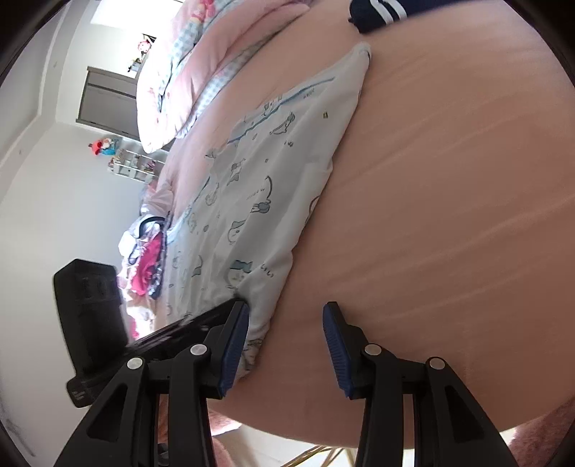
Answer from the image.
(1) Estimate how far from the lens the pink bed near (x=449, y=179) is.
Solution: That's 8.7 centimetres.
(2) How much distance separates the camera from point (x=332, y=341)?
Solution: 9.8 centimetres or so.
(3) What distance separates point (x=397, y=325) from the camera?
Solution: The camera is 9.4 centimetres from point (x=397, y=325).
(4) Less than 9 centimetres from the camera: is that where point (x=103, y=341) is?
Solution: nope
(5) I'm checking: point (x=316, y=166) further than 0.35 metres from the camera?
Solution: nope
